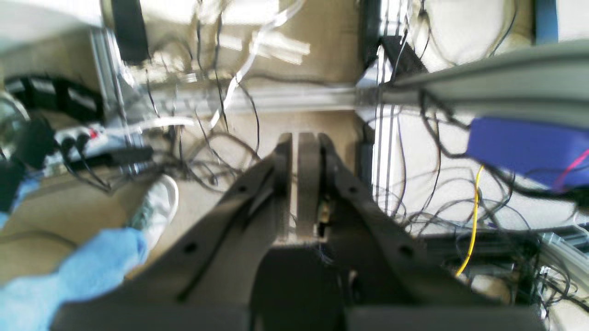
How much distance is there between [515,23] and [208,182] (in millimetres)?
881

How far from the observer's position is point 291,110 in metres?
0.663

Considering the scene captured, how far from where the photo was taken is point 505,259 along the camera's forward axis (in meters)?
0.768

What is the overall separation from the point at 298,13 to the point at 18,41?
0.713m

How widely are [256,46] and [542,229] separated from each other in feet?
3.233

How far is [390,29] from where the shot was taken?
22.41 inches

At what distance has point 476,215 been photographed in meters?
0.744

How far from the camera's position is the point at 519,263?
0.764 m

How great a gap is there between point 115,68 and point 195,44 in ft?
0.656

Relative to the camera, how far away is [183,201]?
75.6cm

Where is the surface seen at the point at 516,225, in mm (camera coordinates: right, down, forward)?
(660, 173, 749)

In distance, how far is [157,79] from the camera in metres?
0.650

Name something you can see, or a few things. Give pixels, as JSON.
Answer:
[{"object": "blue box", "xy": [524, 146]}, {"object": "aluminium frame rail", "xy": [483, 83]}]

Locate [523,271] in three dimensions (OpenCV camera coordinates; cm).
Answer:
(70.1, 32.5, 77.0)

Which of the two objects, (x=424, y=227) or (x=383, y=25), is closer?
(x=383, y=25)

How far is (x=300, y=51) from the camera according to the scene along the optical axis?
0.622 meters
